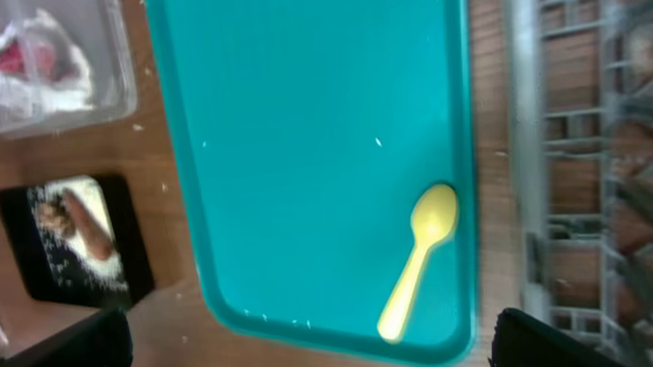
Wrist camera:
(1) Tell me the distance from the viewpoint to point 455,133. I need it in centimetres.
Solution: 30.2cm
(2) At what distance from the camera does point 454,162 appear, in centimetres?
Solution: 30.8cm
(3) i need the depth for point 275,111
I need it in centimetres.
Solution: 36.8cm
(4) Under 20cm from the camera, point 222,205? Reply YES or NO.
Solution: NO
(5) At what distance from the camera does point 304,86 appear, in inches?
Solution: 13.7in
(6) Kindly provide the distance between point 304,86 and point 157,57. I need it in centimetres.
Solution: 17.2cm
